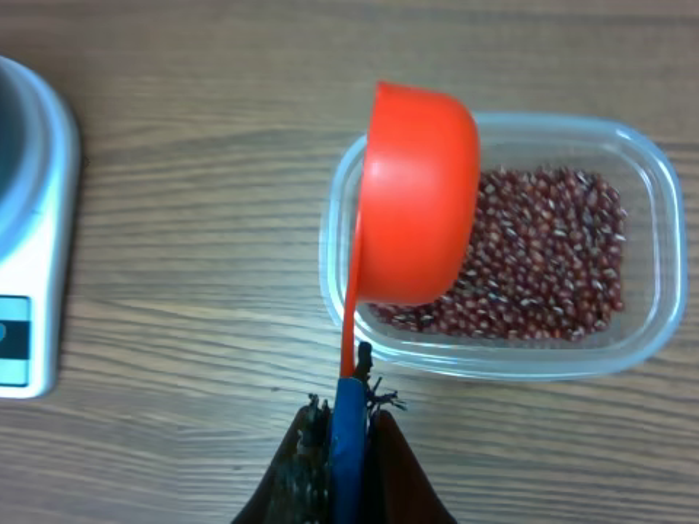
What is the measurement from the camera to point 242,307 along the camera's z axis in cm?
29.6

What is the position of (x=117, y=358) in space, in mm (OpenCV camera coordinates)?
(-146, 61, 301)

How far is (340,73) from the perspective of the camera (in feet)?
1.016

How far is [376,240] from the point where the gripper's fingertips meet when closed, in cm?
4.5

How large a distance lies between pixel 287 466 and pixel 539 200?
220 mm

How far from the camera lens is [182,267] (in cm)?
30.4

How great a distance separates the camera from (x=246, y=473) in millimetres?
281

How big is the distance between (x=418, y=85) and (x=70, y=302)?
0.266 metres

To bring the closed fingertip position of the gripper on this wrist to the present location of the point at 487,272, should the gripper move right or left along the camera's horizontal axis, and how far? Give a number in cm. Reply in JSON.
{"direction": "right", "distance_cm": 7.3}

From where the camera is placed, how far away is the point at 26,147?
0.936ft

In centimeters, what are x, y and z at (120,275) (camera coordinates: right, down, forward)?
(-14.8, 0.9, 30.9)

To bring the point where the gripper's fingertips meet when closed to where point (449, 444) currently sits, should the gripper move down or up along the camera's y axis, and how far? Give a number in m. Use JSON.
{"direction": "down", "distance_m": 0.070}

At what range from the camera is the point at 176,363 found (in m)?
0.296

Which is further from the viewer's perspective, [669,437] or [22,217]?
[22,217]

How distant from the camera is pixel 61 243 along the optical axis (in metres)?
0.302

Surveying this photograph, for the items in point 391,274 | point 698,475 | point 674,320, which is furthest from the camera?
point 698,475

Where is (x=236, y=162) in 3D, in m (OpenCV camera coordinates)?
(-0.073, -0.065, 0.310)

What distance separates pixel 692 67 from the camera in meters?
0.282

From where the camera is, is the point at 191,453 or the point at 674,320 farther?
the point at 191,453

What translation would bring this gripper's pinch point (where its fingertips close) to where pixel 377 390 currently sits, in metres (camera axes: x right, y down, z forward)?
(0.015, 0.041, 0.182)

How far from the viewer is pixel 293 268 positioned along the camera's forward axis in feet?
0.968

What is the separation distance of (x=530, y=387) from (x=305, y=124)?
213 millimetres

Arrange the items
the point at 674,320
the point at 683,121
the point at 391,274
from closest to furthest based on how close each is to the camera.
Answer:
1. the point at 391,274
2. the point at 674,320
3. the point at 683,121

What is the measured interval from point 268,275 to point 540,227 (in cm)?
16.2

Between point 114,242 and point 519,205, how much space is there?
0.253 metres

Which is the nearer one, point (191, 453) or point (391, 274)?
point (391, 274)
